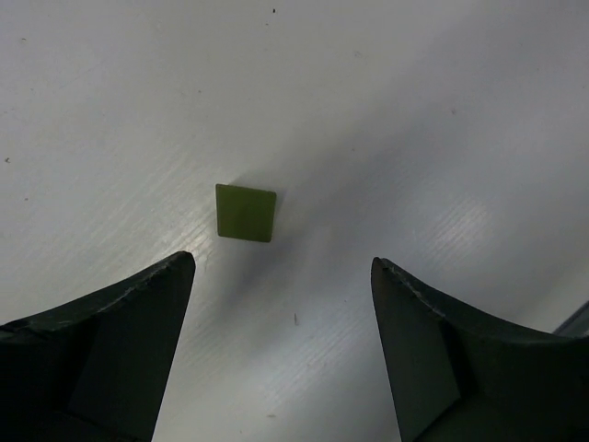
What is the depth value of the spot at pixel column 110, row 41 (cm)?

19.2 cm

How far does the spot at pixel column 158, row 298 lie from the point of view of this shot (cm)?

11.4 cm

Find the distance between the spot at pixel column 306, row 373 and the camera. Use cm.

20.4 cm

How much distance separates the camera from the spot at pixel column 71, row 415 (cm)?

7.1 cm

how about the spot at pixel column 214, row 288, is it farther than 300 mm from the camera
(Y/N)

N

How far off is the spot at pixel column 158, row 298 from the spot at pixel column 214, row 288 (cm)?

8.6 cm

